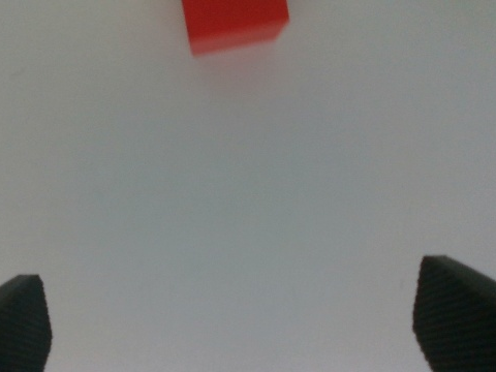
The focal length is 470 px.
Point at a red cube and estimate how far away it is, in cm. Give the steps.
Location: (234, 24)
Edges: (186, 28), (282, 28)
Size in pixels = 282 − 186 = 96 px
Physical size ≈ 4.9 cm
Distance from the camera = focal length × physical size / size in pixels = 470 × 4.9 / 96 = 24.0 cm
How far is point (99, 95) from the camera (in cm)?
27.9
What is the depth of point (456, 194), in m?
0.290
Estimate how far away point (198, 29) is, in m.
0.226
